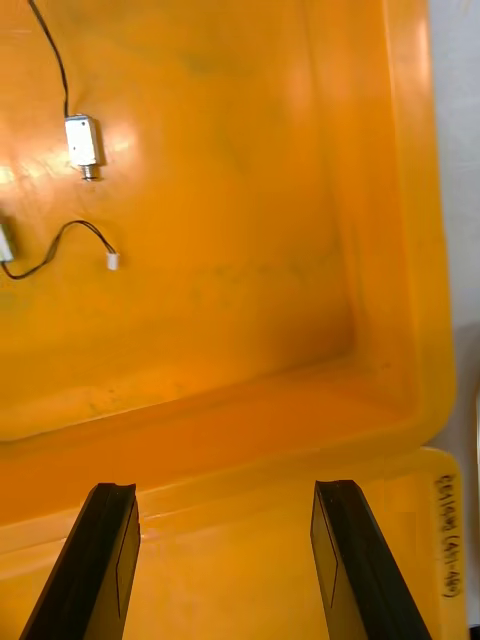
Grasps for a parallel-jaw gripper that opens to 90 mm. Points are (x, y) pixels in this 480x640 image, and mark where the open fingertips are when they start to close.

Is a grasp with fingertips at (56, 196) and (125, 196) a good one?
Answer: No

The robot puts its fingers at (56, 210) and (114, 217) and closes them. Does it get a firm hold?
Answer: No

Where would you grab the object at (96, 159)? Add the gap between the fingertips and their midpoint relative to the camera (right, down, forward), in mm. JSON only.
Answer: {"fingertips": [[51, 151], [123, 149]], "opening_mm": 34, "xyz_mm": [-68, -76, 186]}

